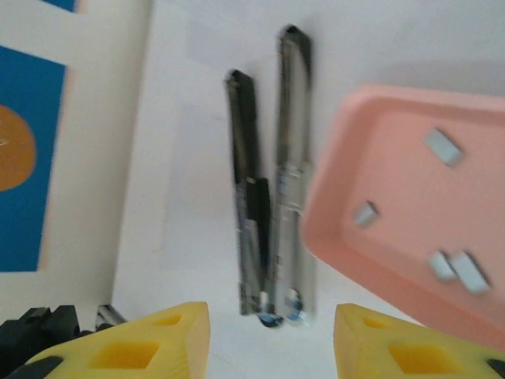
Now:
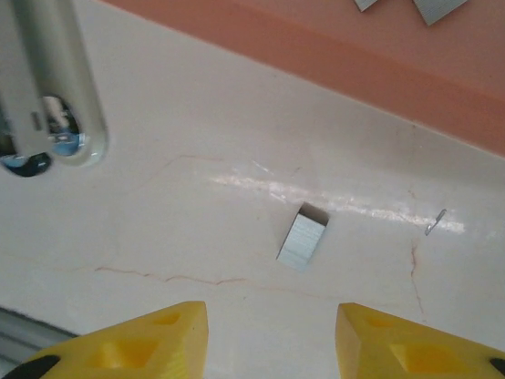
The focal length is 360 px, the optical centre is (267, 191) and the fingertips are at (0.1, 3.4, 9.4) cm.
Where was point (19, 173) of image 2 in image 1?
[266, 325]
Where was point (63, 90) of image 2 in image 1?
[300, 289]
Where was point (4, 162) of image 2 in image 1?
[260, 316]
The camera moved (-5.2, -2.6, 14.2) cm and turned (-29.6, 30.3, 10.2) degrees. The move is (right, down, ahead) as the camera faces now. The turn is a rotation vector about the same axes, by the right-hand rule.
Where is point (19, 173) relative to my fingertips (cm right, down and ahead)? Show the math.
In image 1: (266, 325)
Lens distortion: too large to triangulate
Depth ~ 18.5 cm
Right of the camera ~ -12.9 cm
Down from the camera ~ -0.9 cm
Offset = (right, down, depth) - fingertips = (-12.9, -0.9, 18.5) - (0.1, 3.4, 9.4) = (-13.0, -4.3, 9.1) cm
Would closing now pinch that exact spot? no
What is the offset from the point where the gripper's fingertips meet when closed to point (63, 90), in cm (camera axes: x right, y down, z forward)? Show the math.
In image 1: (300, 289)
Lens distortion: small, but the parallax is too slight for a reliable depth
Depth ~ 15.0 cm
Right of the camera = (x - centre x) * depth / focal length = (63 - 267) * 15.0 / 360 = -8.5 cm
Down from the camera = (y - centre y) * depth / focal length = (90 - 191) * 15.0 / 360 = -4.2 cm
Offset = (right, down, depth) - fingertips = (-8.5, -4.2, 15.0) - (0.1, 3.4, 9.4) = (-8.6, -7.6, 5.6) cm
Would closing now pinch that exact spot? no
